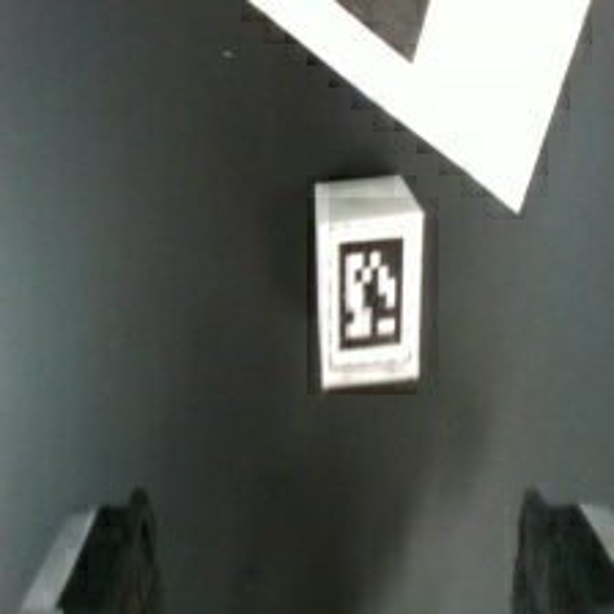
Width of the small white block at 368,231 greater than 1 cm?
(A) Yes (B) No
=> A
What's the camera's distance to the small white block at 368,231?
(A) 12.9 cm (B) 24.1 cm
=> A
